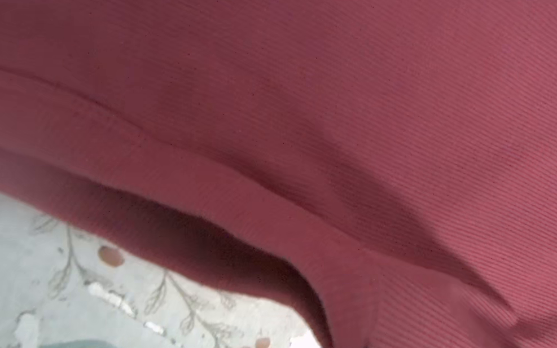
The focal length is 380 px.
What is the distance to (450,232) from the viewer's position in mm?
132

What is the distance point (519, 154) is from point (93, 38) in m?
0.146

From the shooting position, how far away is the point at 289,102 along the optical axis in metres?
0.124

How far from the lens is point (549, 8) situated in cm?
12.3

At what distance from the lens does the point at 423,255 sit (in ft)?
0.434

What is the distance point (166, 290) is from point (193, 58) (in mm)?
74

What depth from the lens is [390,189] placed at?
0.422ft

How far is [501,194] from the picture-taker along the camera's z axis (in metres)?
0.132

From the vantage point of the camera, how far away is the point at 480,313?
0.136 m

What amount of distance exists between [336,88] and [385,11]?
0.030m

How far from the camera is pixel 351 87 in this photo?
0.126 meters

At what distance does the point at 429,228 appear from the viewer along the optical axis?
0.431ft

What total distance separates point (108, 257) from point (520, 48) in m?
0.159

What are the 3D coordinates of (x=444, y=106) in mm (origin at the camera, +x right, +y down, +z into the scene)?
(60, -23, 127)

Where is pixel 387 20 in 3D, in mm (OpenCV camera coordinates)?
(38, -50, 124)

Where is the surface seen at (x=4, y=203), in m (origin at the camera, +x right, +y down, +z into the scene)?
(-0.080, 0.008, 0.132)

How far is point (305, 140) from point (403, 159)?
0.035 meters

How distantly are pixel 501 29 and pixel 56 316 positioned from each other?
17.8cm
